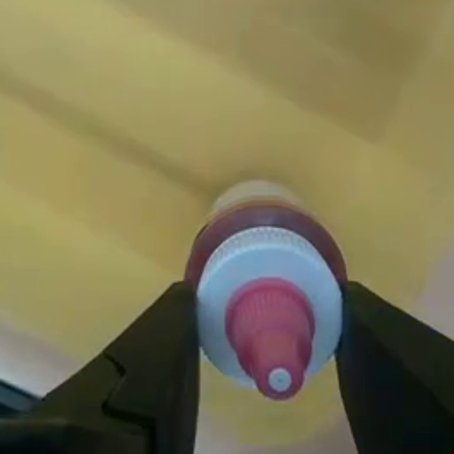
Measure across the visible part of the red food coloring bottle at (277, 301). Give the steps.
Real span ≈ 3.3 cm
Edges: (205, 229), (332, 357)
Apparent span = √((332 - 205)² + (357 - 229)²) = 180 px
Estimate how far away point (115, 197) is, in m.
0.198
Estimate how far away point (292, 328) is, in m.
0.088
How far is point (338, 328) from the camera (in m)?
0.096
